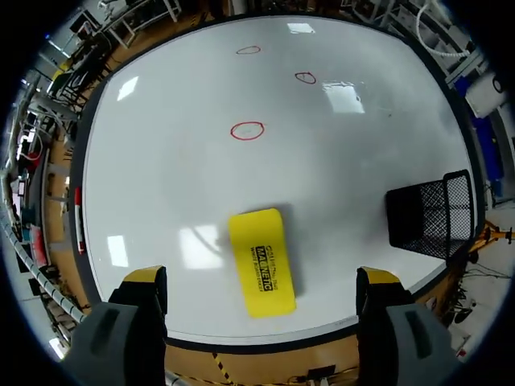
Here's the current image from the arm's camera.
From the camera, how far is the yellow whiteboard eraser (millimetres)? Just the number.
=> 149
